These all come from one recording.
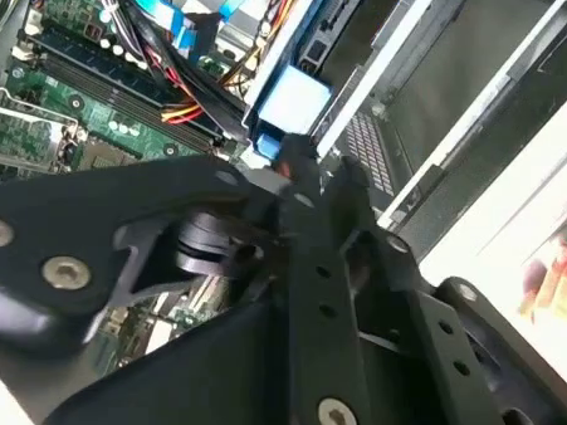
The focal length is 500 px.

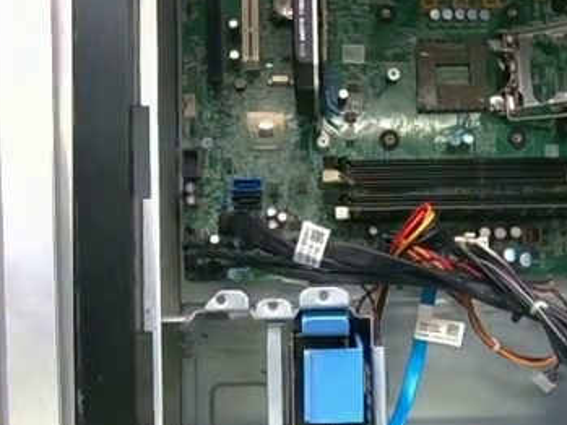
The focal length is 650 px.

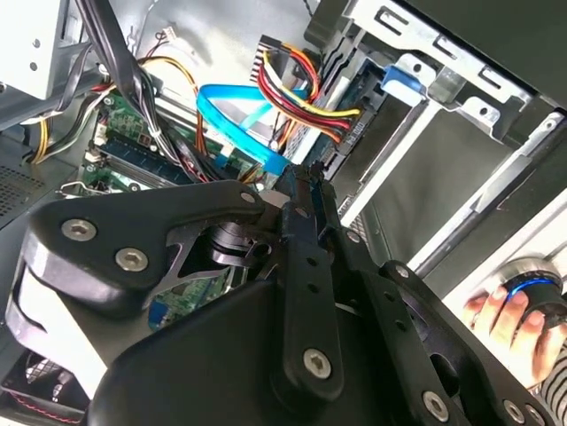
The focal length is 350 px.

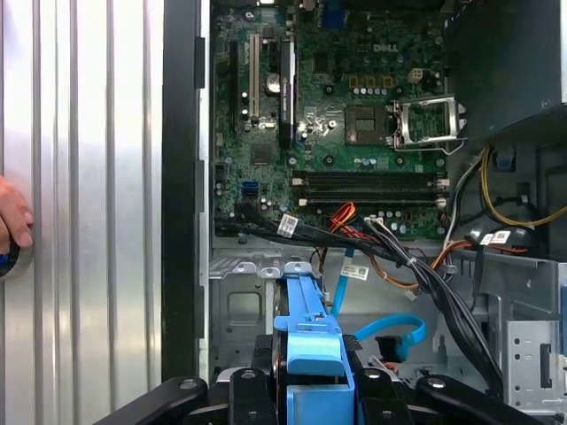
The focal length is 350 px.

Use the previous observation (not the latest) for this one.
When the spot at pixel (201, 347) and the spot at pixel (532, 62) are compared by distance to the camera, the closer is the spot at pixel (201, 347).
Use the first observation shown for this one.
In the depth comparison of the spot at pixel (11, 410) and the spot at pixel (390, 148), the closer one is the spot at pixel (11, 410).
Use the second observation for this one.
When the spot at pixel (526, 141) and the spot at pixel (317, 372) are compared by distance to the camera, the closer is the spot at pixel (317, 372).
